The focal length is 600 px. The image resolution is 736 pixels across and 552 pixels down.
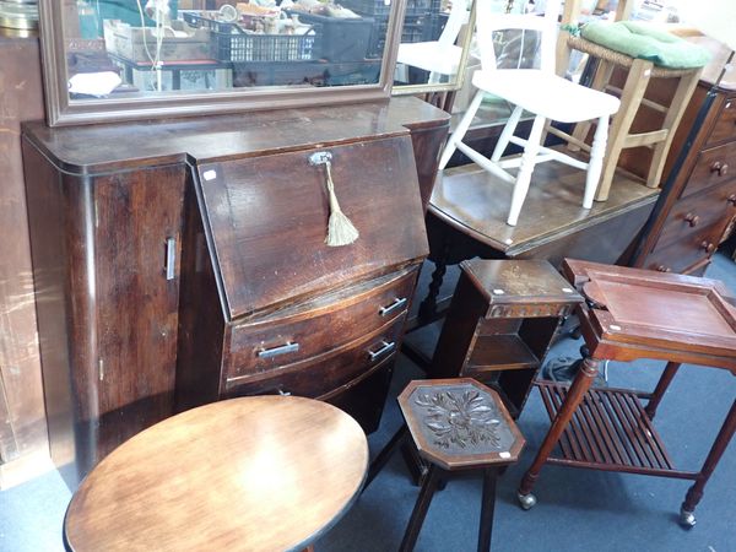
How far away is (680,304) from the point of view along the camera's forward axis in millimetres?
1531

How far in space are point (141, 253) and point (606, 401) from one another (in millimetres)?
1491

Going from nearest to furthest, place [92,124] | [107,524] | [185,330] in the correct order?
[107,524]
[92,124]
[185,330]

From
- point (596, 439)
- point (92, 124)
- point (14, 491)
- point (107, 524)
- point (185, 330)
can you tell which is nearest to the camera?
point (107, 524)

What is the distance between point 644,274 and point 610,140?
57cm

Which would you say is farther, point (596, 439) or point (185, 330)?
point (596, 439)

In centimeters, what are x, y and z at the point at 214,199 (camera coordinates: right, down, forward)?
(-26, -13, 102)

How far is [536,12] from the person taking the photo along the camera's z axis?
212 cm

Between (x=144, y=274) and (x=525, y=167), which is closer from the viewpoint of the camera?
(x=144, y=274)

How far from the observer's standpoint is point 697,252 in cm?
269

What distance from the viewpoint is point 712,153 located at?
7.24 ft

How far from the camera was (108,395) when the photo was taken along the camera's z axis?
1223 millimetres

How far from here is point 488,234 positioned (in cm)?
168

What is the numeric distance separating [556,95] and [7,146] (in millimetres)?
1332

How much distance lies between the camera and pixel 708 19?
1682mm

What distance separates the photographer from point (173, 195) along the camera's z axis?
1046 millimetres

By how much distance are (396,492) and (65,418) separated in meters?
0.84

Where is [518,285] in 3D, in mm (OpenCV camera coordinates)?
(363, 22, 1458)

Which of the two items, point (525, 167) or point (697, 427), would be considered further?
point (697, 427)

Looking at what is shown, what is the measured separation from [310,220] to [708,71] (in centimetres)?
180

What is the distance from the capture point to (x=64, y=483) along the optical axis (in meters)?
1.46

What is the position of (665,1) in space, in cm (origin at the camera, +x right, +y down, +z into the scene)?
(132, -122, 268)

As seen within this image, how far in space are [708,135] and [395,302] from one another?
1.46m
